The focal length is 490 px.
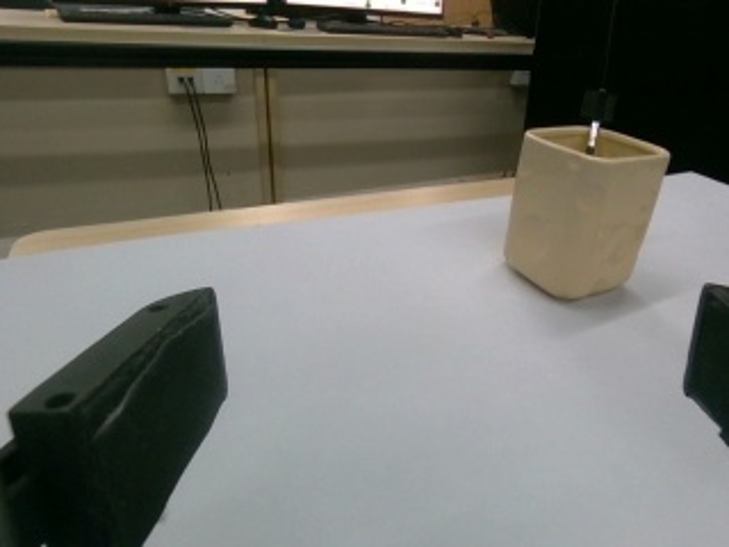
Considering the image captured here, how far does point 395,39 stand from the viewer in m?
1.506

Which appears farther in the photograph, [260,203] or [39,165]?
[260,203]

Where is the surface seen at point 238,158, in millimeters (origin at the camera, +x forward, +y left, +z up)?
(1485, 370, 339)

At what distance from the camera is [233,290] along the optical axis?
1.142 feet

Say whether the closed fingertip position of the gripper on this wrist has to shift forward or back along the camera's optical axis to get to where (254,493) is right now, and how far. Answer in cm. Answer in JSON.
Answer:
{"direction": "forward", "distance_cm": 10.0}

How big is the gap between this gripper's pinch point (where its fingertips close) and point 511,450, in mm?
153

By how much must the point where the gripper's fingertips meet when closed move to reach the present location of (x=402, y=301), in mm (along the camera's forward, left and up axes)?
(232, -7, -13)

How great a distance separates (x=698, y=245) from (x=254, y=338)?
1.363ft

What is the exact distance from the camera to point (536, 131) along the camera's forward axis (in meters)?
0.352

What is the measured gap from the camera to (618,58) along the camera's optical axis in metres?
1.064

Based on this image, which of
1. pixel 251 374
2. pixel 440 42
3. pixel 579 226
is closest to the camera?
pixel 251 374

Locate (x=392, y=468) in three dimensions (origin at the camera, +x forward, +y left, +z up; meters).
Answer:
(0.223, -0.013, -0.088)

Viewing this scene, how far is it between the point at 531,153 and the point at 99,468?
0.330m

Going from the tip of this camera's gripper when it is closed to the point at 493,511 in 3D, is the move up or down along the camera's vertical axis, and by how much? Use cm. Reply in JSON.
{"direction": "down", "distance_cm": 9.4}

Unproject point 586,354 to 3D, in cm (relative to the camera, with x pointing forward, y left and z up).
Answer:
(29.8, -13.9, -5.1)

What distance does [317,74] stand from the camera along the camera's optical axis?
1481mm

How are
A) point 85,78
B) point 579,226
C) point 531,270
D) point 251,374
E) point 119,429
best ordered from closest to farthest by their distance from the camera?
point 119,429
point 251,374
point 579,226
point 531,270
point 85,78

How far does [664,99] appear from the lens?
97.7 cm

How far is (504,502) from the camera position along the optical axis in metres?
0.208

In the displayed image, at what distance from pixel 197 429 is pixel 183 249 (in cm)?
33.7

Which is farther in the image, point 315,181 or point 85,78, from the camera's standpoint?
point 315,181

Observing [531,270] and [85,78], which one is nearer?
[531,270]

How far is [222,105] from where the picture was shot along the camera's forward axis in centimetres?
139.6

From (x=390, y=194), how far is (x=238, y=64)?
0.612 m

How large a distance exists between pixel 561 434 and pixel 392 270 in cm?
18.0

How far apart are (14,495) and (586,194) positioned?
316mm

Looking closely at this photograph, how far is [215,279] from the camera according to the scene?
36.1 cm
